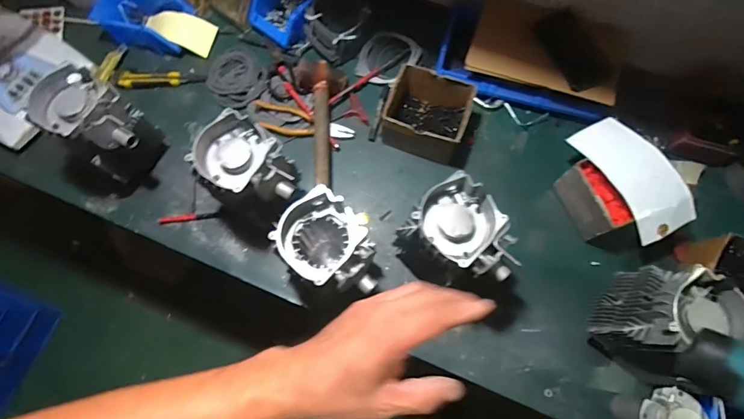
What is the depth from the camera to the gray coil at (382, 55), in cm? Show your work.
Edges: (357, 55), (421, 55)
True size across the line of sight ≈ 14.0 cm
Size in pixels = 421 − 357 = 64 px
Focal length ≈ 390 px
Depth = focal length × true size ÷ size in pixels = 390 × 14.0 ÷ 64 = 85.3 cm
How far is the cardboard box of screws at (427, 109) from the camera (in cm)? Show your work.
Edges: (380, 113), (470, 144)
True size across the line of sight ≈ 18.8 cm
Size in pixels = √((470 − 380)² + (144 − 113)²) = 95 px
Depth = focal length × true size ÷ size in pixels = 390 × 18.8 ÷ 95 = 77.2 cm
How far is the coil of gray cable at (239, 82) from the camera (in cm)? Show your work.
Edges: (219, 55), (256, 98)
True size across the line of sight ≈ 12.5 cm
Size in pixels = √((256 − 219)² + (98 − 55)²) = 57 px
Depth = focal length × true size ÷ size in pixels = 390 × 12.5 ÷ 57 = 85.5 cm
